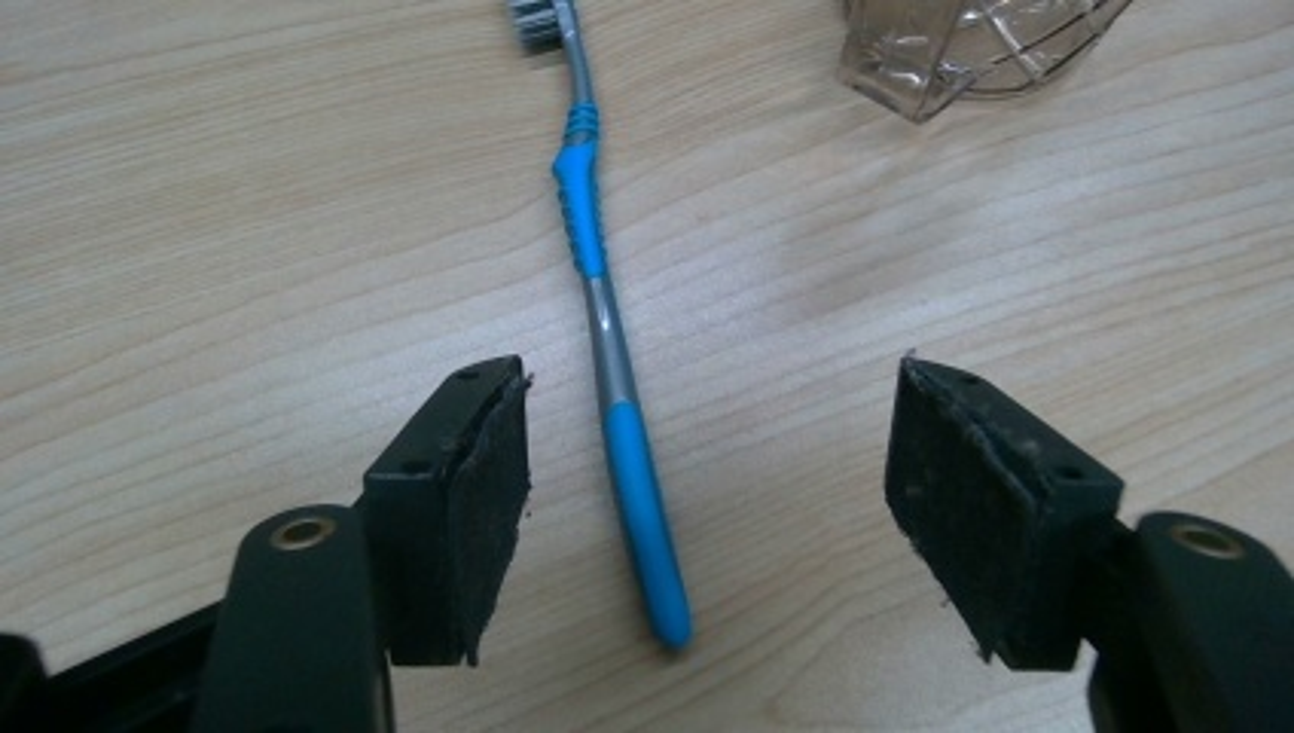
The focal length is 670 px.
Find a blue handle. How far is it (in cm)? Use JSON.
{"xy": [645, 520], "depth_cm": 13.4}
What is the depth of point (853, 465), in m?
0.145
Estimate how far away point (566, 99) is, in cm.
18.1
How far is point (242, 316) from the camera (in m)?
0.162
